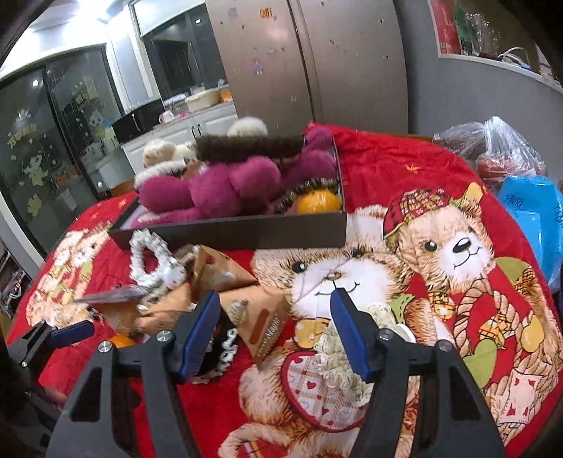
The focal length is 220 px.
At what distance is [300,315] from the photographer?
15.1 cm

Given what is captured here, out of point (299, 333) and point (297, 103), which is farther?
point (297, 103)

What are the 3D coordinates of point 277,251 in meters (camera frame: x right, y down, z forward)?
(0.001, 0.015, 0.202)

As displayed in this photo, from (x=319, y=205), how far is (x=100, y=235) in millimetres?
411

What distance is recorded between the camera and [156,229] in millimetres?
212

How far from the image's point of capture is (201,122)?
1.41 meters

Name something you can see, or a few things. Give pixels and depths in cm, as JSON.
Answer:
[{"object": "dark rectangular tray", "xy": [246, 231], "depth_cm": 19.2}]

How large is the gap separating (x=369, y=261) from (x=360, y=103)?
1.01m

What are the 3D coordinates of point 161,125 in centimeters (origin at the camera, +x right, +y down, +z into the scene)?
(-97.0, -92.9, 147.5)

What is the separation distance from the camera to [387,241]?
0.18 metres

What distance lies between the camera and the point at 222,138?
204mm

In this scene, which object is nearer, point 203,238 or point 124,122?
point 203,238

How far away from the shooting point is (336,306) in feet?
0.33

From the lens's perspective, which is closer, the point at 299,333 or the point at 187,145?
the point at 299,333

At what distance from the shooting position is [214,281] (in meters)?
0.16

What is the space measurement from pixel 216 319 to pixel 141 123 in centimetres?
199.1

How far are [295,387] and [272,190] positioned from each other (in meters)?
0.16

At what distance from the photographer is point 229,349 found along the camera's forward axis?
0.13 meters
